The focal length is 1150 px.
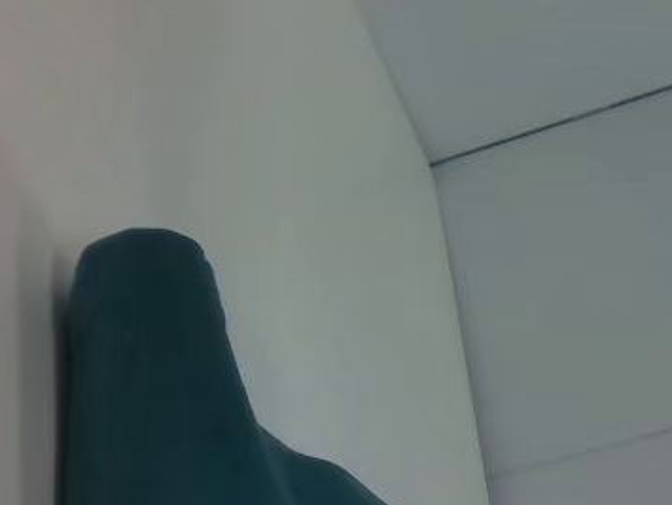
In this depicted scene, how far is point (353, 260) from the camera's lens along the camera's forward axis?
29.29 inches

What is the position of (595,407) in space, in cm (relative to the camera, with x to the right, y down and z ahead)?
(22.2, 13.3, 97.6)

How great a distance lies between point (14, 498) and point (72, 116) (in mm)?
152

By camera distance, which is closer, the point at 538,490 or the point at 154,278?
the point at 154,278

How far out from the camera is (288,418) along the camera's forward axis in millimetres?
522

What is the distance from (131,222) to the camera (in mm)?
417

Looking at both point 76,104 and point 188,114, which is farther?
point 188,114

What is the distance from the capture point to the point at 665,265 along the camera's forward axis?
1.021 meters

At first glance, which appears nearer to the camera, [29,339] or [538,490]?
[29,339]

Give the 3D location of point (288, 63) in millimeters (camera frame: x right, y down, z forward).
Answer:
(-29, -119, 733)

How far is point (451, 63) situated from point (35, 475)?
0.853 meters

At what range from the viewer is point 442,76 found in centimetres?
111.3

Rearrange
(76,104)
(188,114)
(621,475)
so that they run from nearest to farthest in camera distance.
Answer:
1. (76,104)
2. (188,114)
3. (621,475)

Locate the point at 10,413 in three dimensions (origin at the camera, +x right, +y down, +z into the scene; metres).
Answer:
(-0.084, 0.042, 0.302)

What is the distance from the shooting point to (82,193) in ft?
1.266

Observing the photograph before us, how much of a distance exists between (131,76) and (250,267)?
0.112 meters

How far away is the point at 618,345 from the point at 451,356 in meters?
0.147

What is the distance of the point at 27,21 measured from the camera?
1.274 feet

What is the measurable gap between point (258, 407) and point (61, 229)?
152mm

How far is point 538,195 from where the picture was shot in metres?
1.127

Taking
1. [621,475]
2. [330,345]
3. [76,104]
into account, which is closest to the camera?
[76,104]

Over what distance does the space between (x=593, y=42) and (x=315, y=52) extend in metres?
0.376

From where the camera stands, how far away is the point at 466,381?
1040 mm
